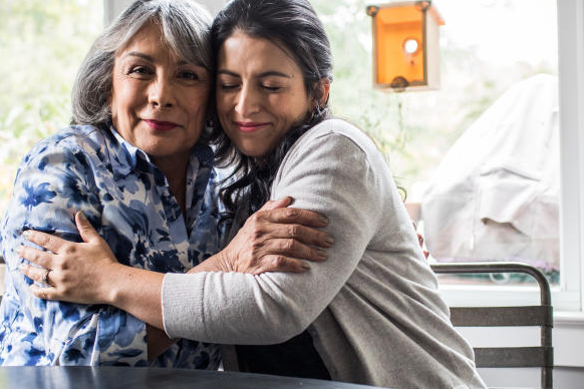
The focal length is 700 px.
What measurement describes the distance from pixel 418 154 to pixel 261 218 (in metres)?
1.04

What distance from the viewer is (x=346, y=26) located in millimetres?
2224

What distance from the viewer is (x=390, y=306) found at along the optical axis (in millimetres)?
1305

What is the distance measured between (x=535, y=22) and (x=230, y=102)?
3.56 ft

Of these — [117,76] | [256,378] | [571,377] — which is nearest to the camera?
[256,378]

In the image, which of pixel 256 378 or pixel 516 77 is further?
pixel 516 77

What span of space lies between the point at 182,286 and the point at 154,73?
0.48 metres

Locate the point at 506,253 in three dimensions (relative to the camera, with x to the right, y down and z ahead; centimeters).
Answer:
(64, 18, 207)

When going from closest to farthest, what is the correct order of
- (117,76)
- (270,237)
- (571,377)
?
1. (270,237)
2. (117,76)
3. (571,377)

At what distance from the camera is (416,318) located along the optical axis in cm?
133

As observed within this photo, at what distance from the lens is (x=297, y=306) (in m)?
1.17

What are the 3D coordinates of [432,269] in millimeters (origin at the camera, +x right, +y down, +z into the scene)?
(383, 203, 1882)

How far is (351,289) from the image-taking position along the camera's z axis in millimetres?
1302

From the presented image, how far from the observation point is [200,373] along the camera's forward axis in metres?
0.99

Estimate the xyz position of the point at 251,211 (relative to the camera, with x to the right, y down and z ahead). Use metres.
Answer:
(-0.09, 0.04, 1.53)

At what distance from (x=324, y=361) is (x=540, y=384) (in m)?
0.86

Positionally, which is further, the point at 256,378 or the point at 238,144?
the point at 238,144

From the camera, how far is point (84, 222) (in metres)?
1.32

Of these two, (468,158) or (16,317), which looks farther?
(468,158)

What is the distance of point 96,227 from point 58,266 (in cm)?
12

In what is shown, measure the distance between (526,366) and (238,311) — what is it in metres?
0.85

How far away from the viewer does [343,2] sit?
222 cm

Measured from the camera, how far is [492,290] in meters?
2.07
